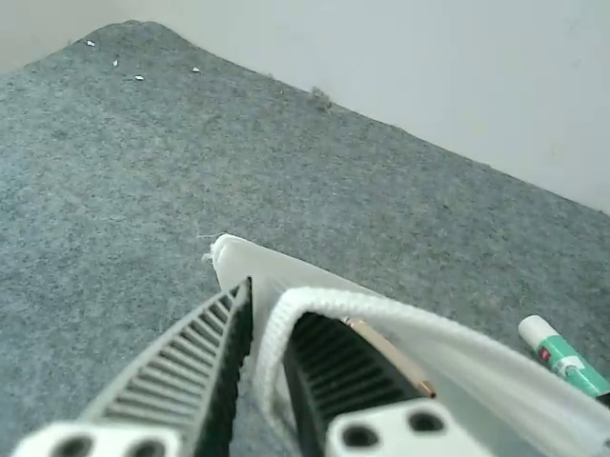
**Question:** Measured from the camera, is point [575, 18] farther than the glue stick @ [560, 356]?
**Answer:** yes

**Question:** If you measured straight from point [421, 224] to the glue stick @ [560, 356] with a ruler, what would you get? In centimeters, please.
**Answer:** 15.3 cm

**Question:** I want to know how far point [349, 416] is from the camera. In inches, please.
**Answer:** 2.9 in

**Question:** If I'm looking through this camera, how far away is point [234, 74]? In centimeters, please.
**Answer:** 52.7 cm

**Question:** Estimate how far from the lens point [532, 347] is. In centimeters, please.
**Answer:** 31.7 cm

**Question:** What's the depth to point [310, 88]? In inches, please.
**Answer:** 22.3 in

